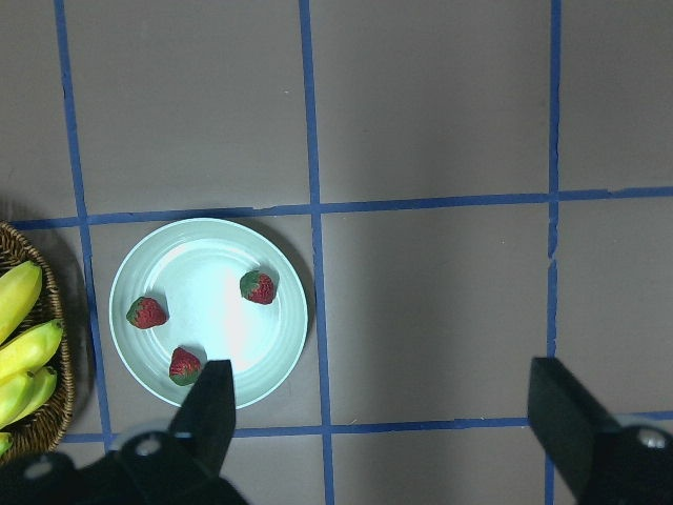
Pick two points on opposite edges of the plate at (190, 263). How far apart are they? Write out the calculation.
Real size ≈ 19.8 cm
Edges: (110, 307), (307, 317)
Apparent size = √((307 - 110)² + (317 - 307)²) = 197 px
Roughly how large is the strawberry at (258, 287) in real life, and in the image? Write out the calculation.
Real size ≈ 3.6 cm
Edges: (241, 278), (273, 295)
Apparent size = √((273 - 241)² + (295 - 278)²) = 36 px
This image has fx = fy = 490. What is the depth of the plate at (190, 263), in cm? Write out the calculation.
Distance = focal length · real size / apparent size = 490 · 19.8 / 197 = 49.2 cm
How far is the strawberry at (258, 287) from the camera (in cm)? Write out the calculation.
Distance = focal length · real size / apparent size = 490 · 3.6 / 36 = 49.0 cm
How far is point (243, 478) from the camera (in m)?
0.541
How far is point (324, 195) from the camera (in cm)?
49.7
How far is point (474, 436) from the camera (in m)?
0.530
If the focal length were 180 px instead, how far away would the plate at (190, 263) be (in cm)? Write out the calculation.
Distance = focal length · real size / apparent size = 180 · 19.8 / 197 = 18.1 cm
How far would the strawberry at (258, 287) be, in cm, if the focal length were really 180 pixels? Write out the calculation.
Distance = focal length · real size / apparent size = 180 · 3.6 / 36 = 18.0 cm
